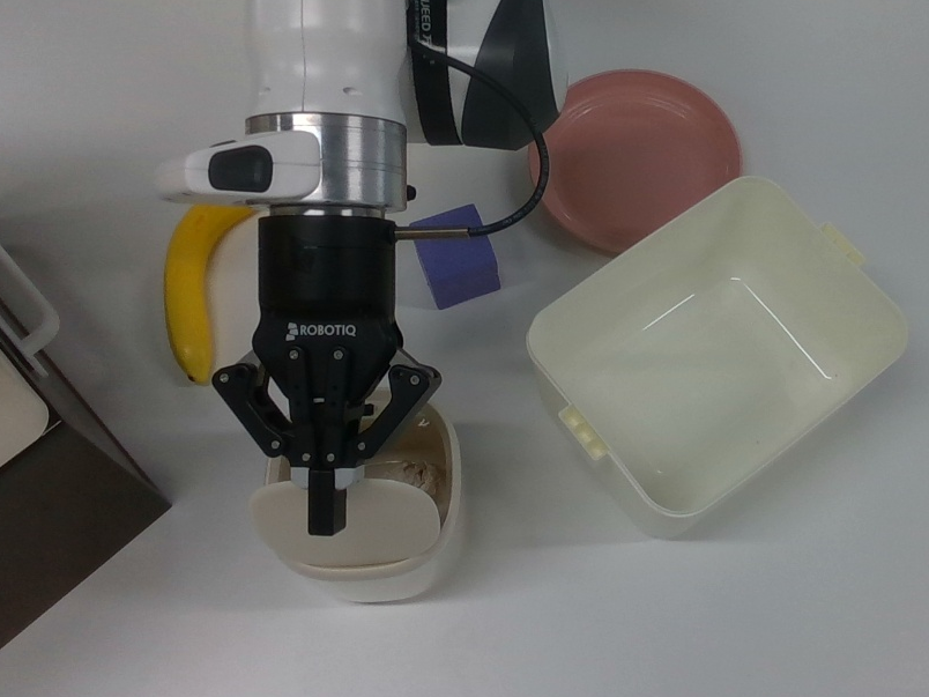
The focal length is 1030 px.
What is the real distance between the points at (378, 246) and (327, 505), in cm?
14.6
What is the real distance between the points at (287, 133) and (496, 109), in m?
0.145
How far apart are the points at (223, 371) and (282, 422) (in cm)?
4.5
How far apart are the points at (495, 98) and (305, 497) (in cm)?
26.0
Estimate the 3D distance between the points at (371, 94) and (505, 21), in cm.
11.2
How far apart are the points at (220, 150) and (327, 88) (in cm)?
6.6
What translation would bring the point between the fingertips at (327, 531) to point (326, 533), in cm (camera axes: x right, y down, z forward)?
0.2, -0.1, -1.1
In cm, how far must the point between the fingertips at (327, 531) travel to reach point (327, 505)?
2.0
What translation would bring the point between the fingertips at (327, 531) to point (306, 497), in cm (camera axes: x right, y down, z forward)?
-1.0, -2.0, -0.5
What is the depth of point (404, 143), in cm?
58.1
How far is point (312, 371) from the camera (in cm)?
57.1
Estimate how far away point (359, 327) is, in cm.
56.8
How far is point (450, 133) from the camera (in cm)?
65.7
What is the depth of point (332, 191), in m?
0.542
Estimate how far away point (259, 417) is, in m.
0.574
